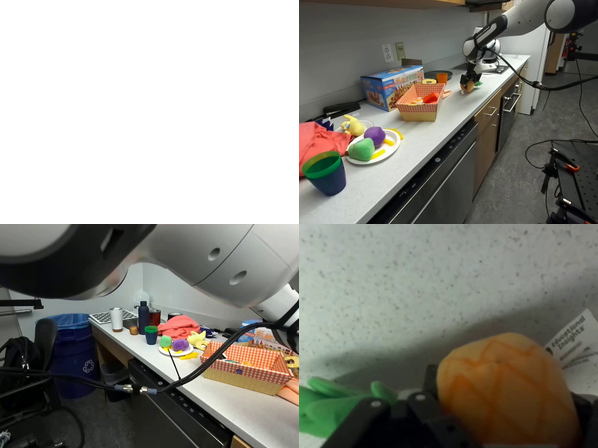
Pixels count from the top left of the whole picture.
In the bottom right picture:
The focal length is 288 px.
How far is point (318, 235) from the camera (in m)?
0.143
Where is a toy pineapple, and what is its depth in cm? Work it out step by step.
Location: (509, 373)
Edges: (436, 385), (569, 392)
Apparent span = √((569 - 436)² + (392 - 385)²) = 133 px
Physical span ≈ 5.9 cm
Depth = focal length × physical span / apparent span = 288 × 5.9 / 133 = 12.8 cm
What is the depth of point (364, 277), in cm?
15.6
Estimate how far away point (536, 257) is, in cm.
15.3
